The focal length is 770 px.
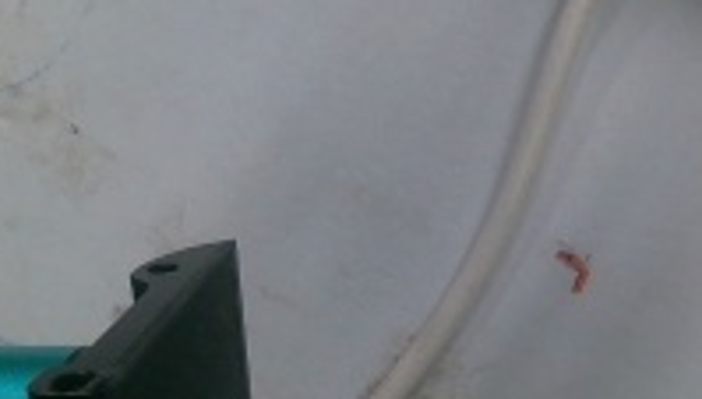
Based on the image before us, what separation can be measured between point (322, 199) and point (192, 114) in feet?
0.14

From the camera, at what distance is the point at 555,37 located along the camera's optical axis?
18.9cm

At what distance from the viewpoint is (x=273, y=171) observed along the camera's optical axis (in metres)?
0.21

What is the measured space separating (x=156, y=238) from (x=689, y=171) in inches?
5.50

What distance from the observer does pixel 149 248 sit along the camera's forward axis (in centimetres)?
21.3

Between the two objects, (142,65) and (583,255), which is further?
(142,65)

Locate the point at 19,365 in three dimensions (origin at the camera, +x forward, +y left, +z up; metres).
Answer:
(0.086, 0.035, -0.018)

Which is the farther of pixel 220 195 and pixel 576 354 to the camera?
pixel 220 195

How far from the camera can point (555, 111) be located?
0.19m

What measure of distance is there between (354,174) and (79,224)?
7.8cm

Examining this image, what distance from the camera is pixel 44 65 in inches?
9.04

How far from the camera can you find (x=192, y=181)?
0.21m

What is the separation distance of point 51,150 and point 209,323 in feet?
0.46

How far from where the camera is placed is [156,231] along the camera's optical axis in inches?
8.40

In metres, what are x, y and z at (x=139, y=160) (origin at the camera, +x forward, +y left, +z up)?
(0.218, 0.056, 0.010)

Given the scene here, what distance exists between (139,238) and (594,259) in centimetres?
12.0

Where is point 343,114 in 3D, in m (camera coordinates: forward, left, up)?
(0.206, 0.001, 0.022)

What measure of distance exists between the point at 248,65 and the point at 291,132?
0.02 m

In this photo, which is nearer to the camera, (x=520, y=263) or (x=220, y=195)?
(x=520, y=263)

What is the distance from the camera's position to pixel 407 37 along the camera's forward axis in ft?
0.68

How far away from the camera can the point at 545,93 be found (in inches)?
7.51
